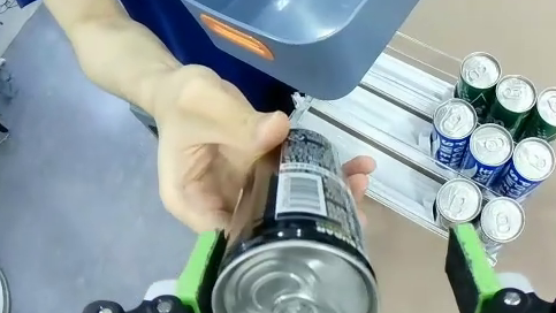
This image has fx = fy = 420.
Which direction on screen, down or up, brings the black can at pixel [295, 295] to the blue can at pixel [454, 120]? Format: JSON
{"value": "up"}
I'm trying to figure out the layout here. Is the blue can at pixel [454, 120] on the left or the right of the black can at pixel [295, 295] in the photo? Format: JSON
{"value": "right"}
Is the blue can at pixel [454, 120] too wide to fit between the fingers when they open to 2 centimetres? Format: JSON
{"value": true}
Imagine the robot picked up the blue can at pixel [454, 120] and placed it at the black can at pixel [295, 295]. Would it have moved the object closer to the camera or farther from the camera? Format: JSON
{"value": "closer"}
